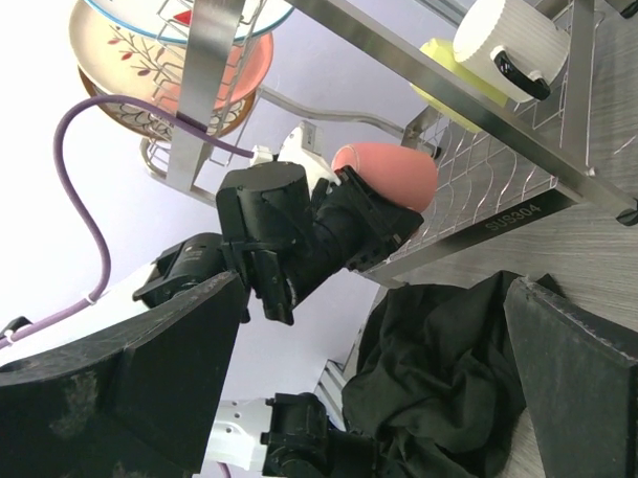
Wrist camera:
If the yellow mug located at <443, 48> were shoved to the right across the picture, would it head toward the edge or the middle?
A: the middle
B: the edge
B: the edge

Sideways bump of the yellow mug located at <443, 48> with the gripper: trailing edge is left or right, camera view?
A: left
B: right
A: left

